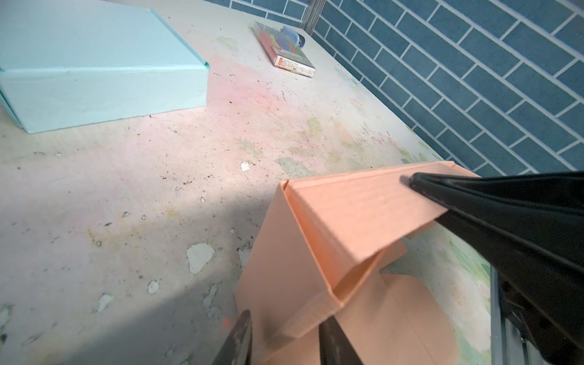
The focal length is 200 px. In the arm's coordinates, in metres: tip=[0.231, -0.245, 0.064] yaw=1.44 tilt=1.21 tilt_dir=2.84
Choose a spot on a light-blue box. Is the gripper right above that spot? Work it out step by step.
Light-blue box: at (96, 61)
Spot straight below the gripper: (282, 318)
Error right in the image ~ -0.147 m
Error up in the image ~ 0.154 m
Image right, in the arm's axes = (cos(yaw), sin(yaw)) = (cos(1.44), sin(1.44)) = (0.130, 0.991)
Image up, in the arm's axes = (-sin(yaw), cos(yaw)) = (-0.991, 0.130)
Move = error right * image right + error up * image up = -0.147 * (0.130, 0.991) + 0.154 * (-0.991, 0.130) = (-0.172, -0.126) m
Goal = tip + move = (0.231, -0.245) + (-0.172, -0.126) = (0.059, -0.371) m
Distance to move = sqrt((-0.172)**2 + (-0.126)**2) = 0.213 m
Lined up (within 0.02 m)? 0.213 >= 0.02, so no
